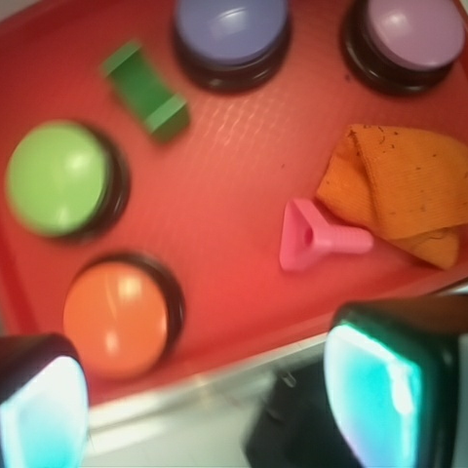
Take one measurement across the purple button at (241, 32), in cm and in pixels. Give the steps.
Actual span ≈ 6.7 cm
Edge pixels: (178, 32), (281, 32)
Span in the image = 281 − 178 = 103 px
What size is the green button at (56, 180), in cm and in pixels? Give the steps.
Actual span ≈ 7.9 cm
Edge pixels: (32, 229), (82, 128)
Span in the image = √((82 − 32)² + (229 − 128)²) = 113 px
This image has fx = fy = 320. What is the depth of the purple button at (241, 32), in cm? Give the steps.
Distance = focal length × actual span / span in the image = 320 × 6.7 / 103 = 20.8 cm
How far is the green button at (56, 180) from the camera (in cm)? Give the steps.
Distance = focal length × actual span / span in the image = 320 × 7.9 / 113 = 22.4 cm
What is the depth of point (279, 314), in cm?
23.4
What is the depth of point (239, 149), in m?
0.234
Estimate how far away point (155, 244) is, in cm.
23.9
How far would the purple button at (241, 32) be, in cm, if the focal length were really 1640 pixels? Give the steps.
Distance = focal length × actual span / span in the image = 1640 × 6.7 / 103 = 106.7 cm
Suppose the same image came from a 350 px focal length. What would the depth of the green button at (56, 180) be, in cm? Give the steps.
Distance = focal length × actual span / span in the image = 350 × 7.9 / 113 = 24.5 cm
